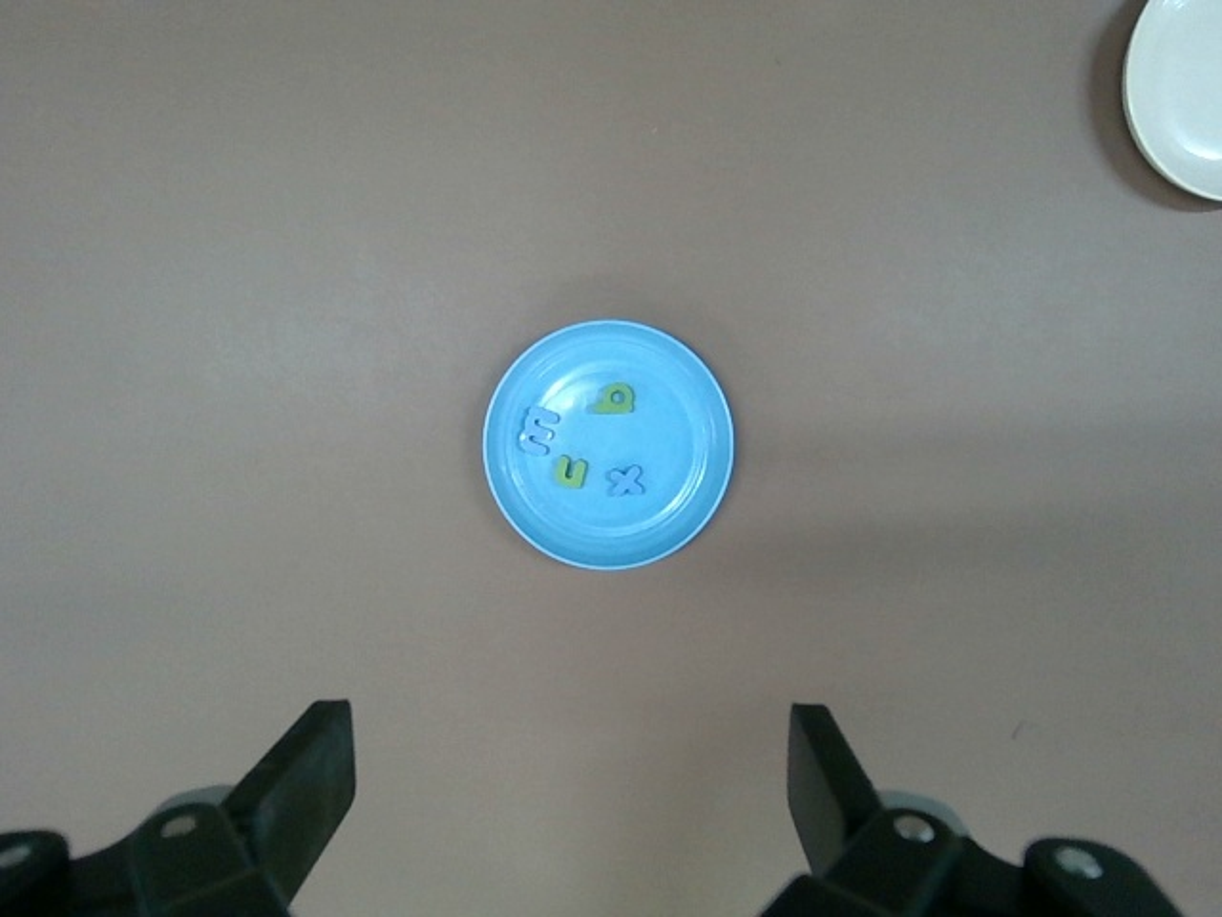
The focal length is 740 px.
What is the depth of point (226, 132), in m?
0.581
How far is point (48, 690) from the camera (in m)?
0.628
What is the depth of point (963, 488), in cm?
62.5
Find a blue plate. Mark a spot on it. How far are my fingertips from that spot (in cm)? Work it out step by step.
Where the fingertips would meet: pixel (570, 746), depth: about 16.4 cm
Blue plate: pixel (608, 430), depth: about 60.7 cm
Ahead = object depth - fingertip depth = 60.7 - 16.4 = 44.3 cm
Right of the fingertips: about 0.3 cm
Down from the fingertips: about -9.2 cm
Total distance = sqrt(ahead^2 + right^2 + down^2) = sqrt(44.3^2 + 0.3^2 + (-9.2)^2) = 45.2 cm
